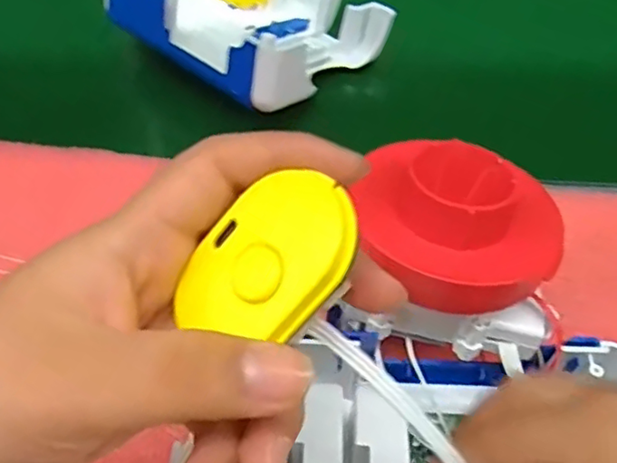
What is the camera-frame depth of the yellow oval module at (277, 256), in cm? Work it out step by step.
Edges: (317, 171), (183, 329)
Physical span across the view: about 5.1 cm
Apparent span = sqrt((317 - 183)^2 + (329 - 171)^2) = 207 px
Focal length: about 600 px
Depth = focal length * physical span / apparent span = 600 * 5.1 / 207 = 14.8 cm
